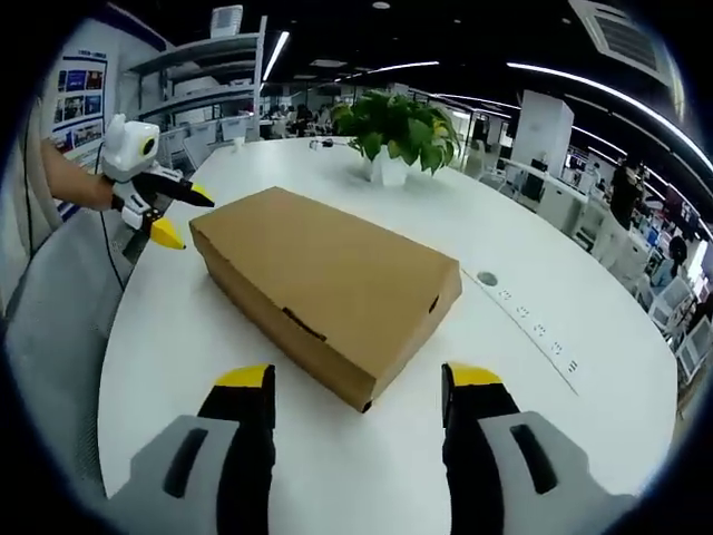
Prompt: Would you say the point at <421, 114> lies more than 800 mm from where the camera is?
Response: no

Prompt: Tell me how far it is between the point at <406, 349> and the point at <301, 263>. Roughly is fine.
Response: About 11 cm, straight-line.

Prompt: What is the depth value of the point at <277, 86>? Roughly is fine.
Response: I'd say 485 cm.

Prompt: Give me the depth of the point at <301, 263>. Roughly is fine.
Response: Its depth is about 20 cm.

